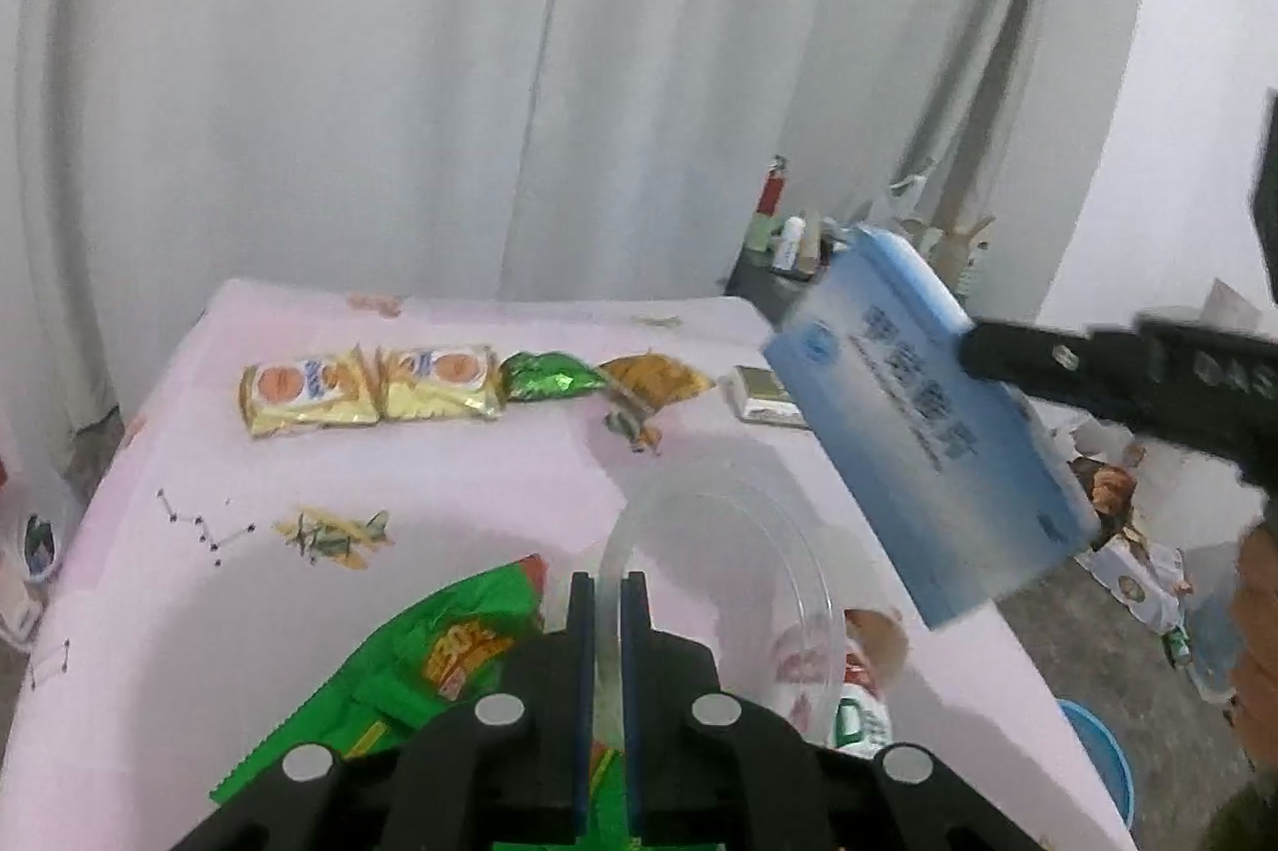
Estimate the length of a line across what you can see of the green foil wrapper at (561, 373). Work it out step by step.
Real span ≈ 7.3 cm
Opposite edges: (502, 378), (597, 371)
Span in the image = sqrt((597 - 502)^2 + (378 - 371)^2) = 95 px
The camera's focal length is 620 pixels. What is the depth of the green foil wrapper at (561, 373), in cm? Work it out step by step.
Depth = focal length * real span / span in the image = 620 * 7.3 / 95 = 47.6 cm
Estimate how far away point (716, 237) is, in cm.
107.1
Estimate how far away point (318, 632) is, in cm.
26.3
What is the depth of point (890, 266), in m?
0.18
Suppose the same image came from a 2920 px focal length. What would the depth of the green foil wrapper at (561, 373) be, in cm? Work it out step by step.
Depth = focal length * real span / span in the image = 2920 * 7.3 / 95 = 224.4 cm
